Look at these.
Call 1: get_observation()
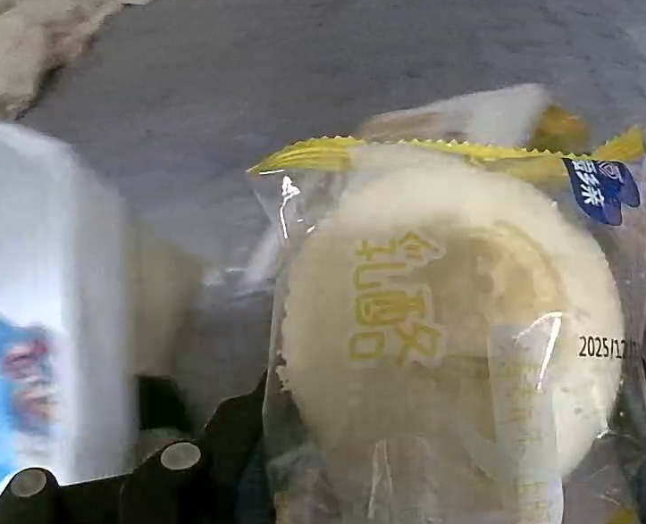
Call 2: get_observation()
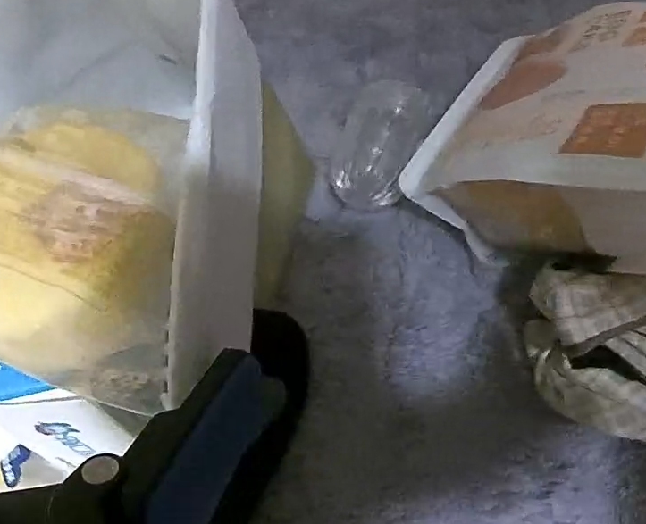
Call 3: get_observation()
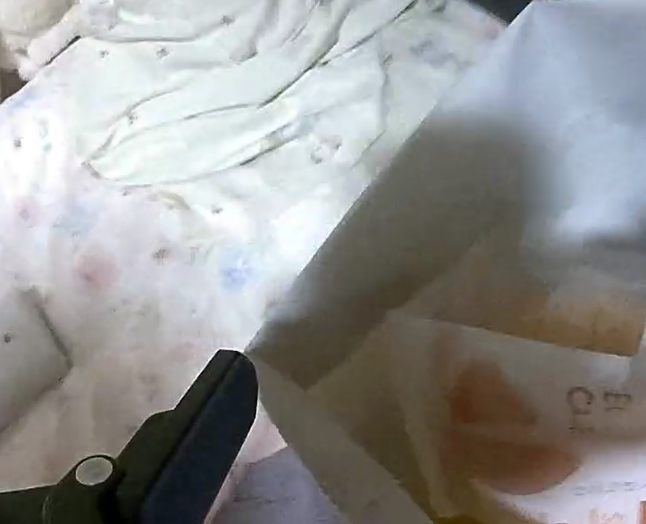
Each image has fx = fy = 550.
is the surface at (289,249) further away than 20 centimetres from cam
Yep

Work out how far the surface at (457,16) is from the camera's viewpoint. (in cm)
The depth is 36.5 centimetres.

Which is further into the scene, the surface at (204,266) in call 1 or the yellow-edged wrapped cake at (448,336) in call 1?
Probably the surface at (204,266) in call 1.

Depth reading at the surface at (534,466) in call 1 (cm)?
7.7 centimetres from the camera.

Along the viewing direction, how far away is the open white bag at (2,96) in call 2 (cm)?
Roughly 23.1 centimetres from the viewpoint.

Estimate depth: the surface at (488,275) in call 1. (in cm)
8.7 centimetres, roughly.

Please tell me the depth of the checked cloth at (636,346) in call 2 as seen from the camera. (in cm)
I'd say 16.1 centimetres.

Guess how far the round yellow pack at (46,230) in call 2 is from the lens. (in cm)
The camera is 14.5 centimetres from the round yellow pack at (46,230) in call 2.

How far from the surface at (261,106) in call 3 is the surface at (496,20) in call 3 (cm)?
18.6 centimetres or so.

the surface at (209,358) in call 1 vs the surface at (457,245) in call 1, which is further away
The surface at (209,358) in call 1, I'd say.

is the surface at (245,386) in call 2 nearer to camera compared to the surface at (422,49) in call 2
Yep

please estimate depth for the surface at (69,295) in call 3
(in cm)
I'd estimate 33.1 centimetres.

